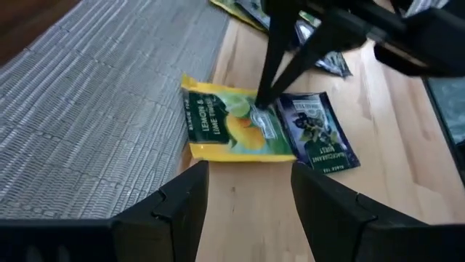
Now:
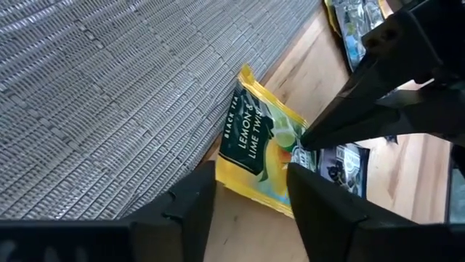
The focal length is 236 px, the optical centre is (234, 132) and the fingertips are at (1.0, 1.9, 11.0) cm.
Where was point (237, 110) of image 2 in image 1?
[191, 108]
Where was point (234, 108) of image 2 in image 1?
[189, 108]
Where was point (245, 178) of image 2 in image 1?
[219, 150]
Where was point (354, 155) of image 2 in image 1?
[313, 102]
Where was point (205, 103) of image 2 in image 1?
[168, 113]
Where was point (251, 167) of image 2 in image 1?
[220, 140]
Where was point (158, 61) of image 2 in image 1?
[123, 101]
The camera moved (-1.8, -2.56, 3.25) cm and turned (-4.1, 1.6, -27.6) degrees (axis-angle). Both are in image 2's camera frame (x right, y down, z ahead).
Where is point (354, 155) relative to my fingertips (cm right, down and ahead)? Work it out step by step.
Match in image 1: (313, 102)
Lens distortion: small
Without the rotation = (313, 102) rotated by (4.1, -1.6, 27.6) degrees = (315, 124)
Parallax in x = 315 - 354 = -39 px
Pixels from centre = 315 - 234 = 81 px
Depth = (focal length * move right - pixels from centre * move ahead) / parallax = (236 * (-1.8) - 81 * 3.25) / (-39) = (-424.8 - 263.25) / (-39) = -688.05 / (-39) = 17.6 cm
Right of the camera ≈ 9.1 cm
Down from the camera ≈ 1.7 cm
From the fingertips = (right, down, depth) - fingertips = (9.1, 1.7, 17.6) - (1.0, 1.9, 11.0) = (8.1, -0.2, 6.6) cm
Between the fingers? no
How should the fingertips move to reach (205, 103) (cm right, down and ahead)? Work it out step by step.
Match in image 1: (168, 113)
Lens distortion: small
Without the rotation = (168, 113) rotated by (4.1, -1.6, 27.6) degrees = (181, 66)
Parallax in y = 66 - 103 = -37 px
Pixels from centre = 66 - 132 = -66 px
Depth = (focal length * move down - pixels from centre * move ahead) / parallax = (236 * (-2.56) - (-66) * 3.25) / (-37) = (-604.16 - (-214.5)) / (-37) = -389.66 / (-37) = 10.5 cm
Right of the camera = (x - centre x) * depth / focal length = (205 - 234) * 10.5 / 236 = -1.3 cm
Down from the camera = (y - centre y) * depth / focal length = (103 - 132) * 10.5 / 236 = -1.3 cm
From the fingertips = (right, down, depth) - fingertips = (-1.3, -1.3, 10.5) - (1.0, 1.9, 11.0) = (-2.3, -3.2, -0.5) cm
Between the fingers? no
